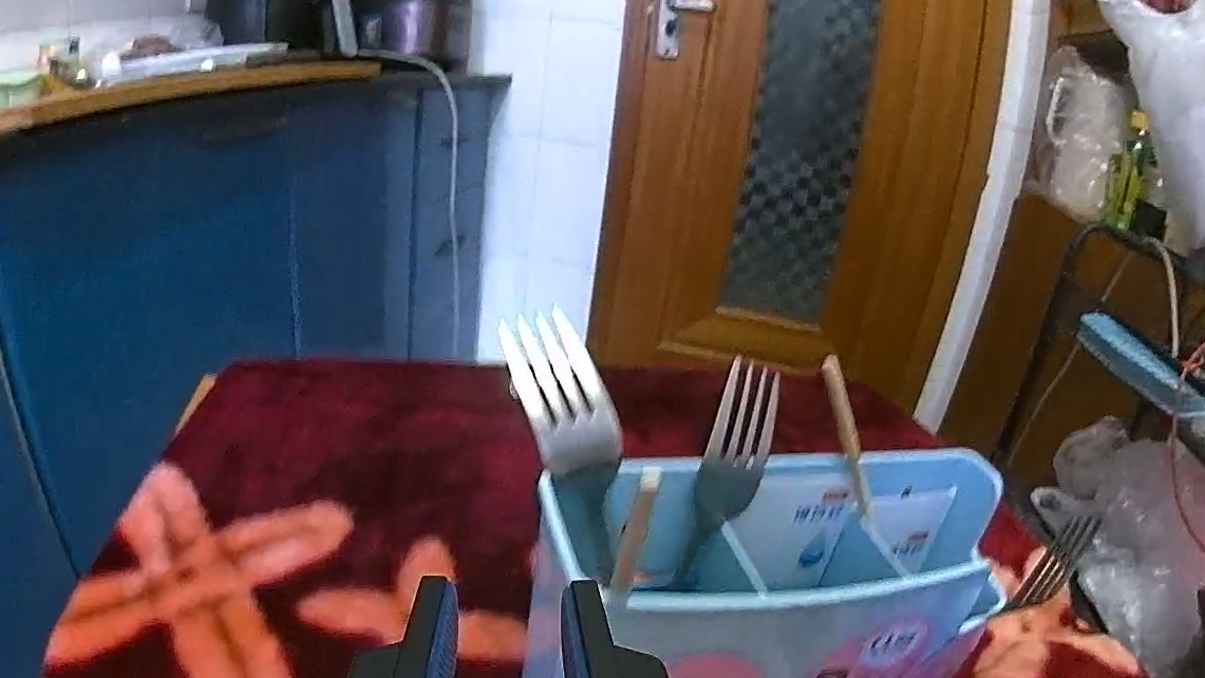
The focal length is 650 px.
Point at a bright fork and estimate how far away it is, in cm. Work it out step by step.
Pixel: (579, 433)
Opposite edges: (541, 455), (619, 425)
Span in pixels = √((619 − 541)² + (455 − 425)²) = 84 px
Actual span ≈ 2.6 cm
Distance = focal length × actual span / span in pixels = 650 × 2.6 / 84 = 20.1 cm
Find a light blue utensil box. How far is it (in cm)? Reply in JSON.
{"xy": [826, 657], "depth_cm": 17.3}
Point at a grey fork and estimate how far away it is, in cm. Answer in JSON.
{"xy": [736, 433], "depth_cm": 20.8}
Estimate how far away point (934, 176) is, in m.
1.136
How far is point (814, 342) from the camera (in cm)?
139.4
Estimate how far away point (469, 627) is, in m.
0.269
